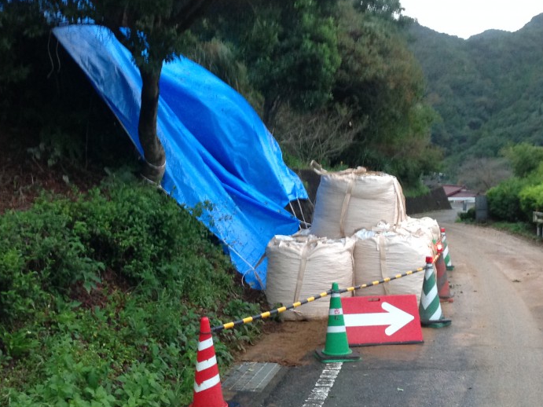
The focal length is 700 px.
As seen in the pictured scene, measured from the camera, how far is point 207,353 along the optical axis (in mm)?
5446

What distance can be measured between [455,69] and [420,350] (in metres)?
73.0

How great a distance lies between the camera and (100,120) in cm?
1072

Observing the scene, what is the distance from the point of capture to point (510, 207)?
30.4m

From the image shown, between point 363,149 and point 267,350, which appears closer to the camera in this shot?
point 267,350

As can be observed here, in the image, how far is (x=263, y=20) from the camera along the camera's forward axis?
33.5ft

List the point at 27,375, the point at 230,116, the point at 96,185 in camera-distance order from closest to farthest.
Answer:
the point at 27,375, the point at 96,185, the point at 230,116

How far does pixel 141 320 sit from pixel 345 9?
1803 cm

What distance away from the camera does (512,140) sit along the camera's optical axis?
2627 inches

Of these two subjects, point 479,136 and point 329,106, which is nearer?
point 329,106

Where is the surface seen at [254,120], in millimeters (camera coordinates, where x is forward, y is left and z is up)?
(12506, 295, 1475)

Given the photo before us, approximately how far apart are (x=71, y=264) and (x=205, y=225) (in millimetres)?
3606

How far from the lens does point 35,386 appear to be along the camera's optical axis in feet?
16.6

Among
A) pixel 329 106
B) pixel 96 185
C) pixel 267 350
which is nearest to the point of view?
pixel 267 350

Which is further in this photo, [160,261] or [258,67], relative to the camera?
[258,67]

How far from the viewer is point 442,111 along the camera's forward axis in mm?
73948

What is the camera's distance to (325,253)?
9.15 m

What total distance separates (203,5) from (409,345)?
494 cm

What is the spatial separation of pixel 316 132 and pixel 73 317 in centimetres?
1494

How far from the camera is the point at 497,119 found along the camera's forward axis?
7324cm

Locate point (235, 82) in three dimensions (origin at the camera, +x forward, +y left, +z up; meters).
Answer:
(17.71, 0.91, 3.07)

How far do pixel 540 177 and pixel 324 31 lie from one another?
1835 centimetres

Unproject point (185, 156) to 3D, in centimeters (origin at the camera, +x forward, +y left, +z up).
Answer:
(1074, 132, 72)
